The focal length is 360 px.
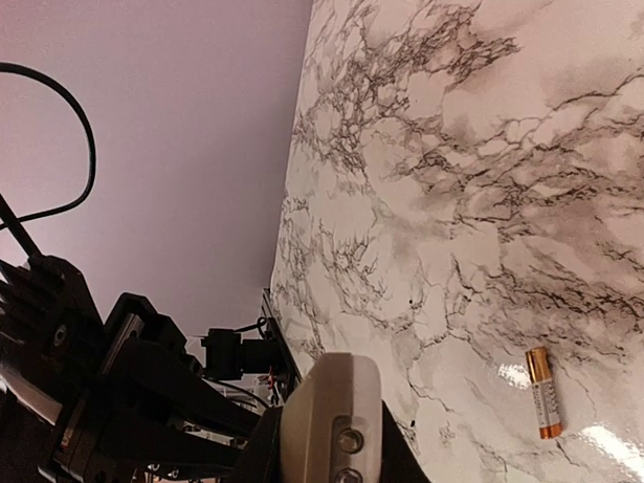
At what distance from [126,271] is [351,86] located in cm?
59.2

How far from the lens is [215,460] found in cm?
11.8

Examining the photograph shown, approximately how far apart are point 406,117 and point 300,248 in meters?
0.316

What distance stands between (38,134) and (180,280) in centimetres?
45.0

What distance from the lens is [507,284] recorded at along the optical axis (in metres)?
0.172

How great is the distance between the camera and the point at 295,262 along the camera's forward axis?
1.863 ft

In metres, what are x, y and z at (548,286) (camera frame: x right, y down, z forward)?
(0.106, 0.021, 0.146)

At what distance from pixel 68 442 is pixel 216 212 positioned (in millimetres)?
647

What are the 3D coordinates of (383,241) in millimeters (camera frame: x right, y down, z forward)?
(53, 0, 308)

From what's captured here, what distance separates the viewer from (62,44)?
53.9 centimetres

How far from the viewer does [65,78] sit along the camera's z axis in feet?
1.836

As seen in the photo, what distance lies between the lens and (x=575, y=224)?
0.440 feet

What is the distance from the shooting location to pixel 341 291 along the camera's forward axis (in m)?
0.384

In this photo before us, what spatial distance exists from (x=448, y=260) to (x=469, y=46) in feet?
0.471

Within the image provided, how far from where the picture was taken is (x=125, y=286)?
2.279ft

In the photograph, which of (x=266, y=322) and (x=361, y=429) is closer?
(x=361, y=429)

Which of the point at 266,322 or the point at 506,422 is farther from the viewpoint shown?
the point at 266,322

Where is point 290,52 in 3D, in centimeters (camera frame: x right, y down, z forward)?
(-6.6, -40.5, 70.3)

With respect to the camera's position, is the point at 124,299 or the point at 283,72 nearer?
the point at 124,299

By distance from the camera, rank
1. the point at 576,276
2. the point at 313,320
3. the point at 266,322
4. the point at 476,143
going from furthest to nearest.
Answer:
1. the point at 266,322
2. the point at 313,320
3. the point at 476,143
4. the point at 576,276

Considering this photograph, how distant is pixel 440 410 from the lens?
21.0 cm

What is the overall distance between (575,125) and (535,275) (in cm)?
7.4

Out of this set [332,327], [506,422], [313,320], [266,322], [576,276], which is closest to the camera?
[576,276]
